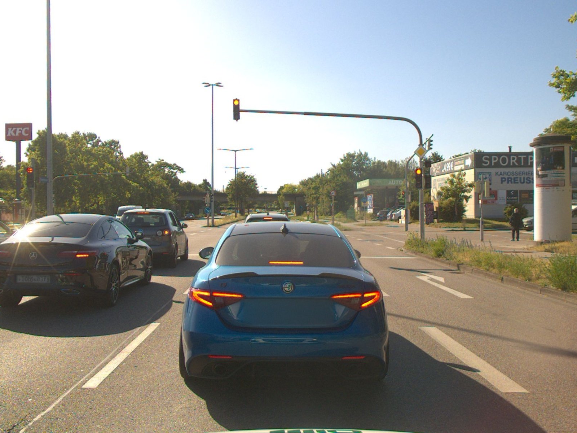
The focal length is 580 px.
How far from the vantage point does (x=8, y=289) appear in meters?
8.40

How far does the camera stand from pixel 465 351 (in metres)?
6.73

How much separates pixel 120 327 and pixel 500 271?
10.2 metres

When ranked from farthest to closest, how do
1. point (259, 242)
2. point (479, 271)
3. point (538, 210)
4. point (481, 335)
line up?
point (538, 210)
point (479, 271)
point (481, 335)
point (259, 242)

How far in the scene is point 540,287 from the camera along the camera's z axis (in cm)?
1209

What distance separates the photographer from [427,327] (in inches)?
316

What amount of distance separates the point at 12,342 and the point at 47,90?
20.7 m

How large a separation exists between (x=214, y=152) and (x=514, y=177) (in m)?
30.1

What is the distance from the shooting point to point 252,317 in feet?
15.0

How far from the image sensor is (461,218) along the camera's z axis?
55.3 metres

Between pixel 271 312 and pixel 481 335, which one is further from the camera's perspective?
pixel 481 335

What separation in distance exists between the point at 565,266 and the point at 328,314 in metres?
8.45

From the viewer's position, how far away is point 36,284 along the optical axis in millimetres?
8348

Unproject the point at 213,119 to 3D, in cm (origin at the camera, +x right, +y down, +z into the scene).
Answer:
(-793, -970, 6121)

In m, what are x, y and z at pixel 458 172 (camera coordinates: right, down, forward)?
(15.56, -3.82, 53.42)

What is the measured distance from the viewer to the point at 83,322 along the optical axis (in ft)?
26.7

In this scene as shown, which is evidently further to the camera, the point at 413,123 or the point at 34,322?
the point at 413,123

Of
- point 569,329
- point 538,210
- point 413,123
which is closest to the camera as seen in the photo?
point 569,329

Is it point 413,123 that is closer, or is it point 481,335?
point 481,335

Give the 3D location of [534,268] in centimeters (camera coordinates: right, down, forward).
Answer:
(570, 115, 1351)

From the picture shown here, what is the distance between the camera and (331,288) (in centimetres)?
460

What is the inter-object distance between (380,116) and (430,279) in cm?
1216

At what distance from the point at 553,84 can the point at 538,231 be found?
22.8 ft
